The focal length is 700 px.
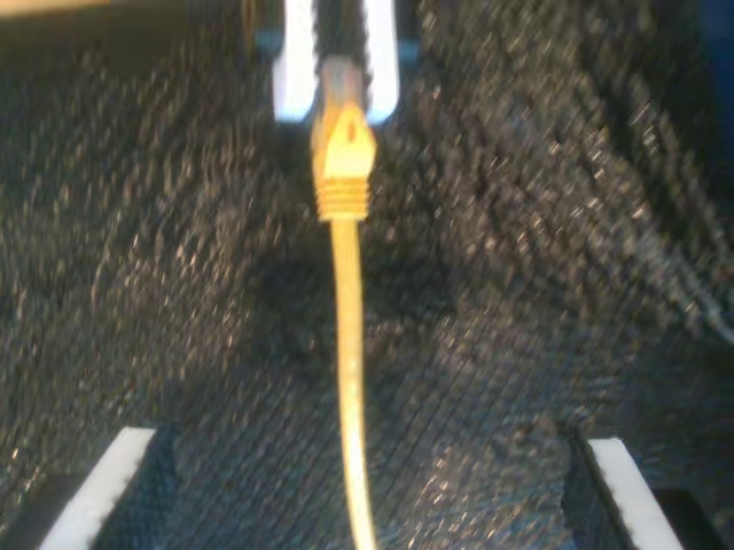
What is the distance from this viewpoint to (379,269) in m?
0.42

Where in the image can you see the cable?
(349, 377)

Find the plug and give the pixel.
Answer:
[344,159]

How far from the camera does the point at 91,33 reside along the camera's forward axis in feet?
1.45

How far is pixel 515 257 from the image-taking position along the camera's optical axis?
42.3 centimetres

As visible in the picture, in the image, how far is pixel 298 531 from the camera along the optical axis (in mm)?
397

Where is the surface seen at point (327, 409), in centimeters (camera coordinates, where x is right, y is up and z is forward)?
(-2.8, -8.0, 40.8)

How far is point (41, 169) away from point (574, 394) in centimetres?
34.8

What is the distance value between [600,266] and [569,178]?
0.188 feet

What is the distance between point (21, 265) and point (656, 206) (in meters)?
0.39

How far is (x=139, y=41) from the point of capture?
44.1cm

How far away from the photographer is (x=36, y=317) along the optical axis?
41.8 centimetres

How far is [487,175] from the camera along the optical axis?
0.43 meters

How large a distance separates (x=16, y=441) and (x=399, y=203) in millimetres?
264

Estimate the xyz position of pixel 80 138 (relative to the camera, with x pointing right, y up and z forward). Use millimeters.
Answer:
(-181, 83, 433)

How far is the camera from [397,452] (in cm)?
40.4
